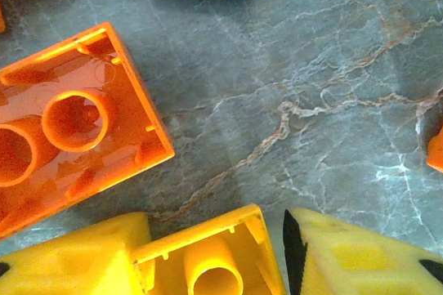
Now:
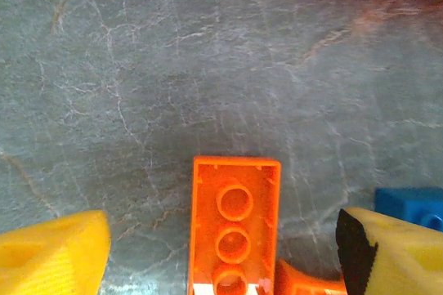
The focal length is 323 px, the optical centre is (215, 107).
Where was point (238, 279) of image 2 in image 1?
out of view
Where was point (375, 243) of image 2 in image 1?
on the gripper
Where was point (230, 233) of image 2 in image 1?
out of view
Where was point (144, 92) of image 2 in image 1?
out of view
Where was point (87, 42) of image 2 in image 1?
out of view
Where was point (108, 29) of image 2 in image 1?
out of view
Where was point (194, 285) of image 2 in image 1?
out of view
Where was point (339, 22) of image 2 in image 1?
out of view
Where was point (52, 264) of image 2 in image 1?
on the gripper
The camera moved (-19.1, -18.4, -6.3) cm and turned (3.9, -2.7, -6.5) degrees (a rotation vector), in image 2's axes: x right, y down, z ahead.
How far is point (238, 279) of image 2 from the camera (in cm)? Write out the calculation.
In image 1: out of view, so can't triangulate
Estimated depth ≈ 12.1 cm
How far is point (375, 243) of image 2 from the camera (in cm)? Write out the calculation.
In image 1: it moves with the camera, so can't triangulate
Estimated depth ≈ 7.0 cm
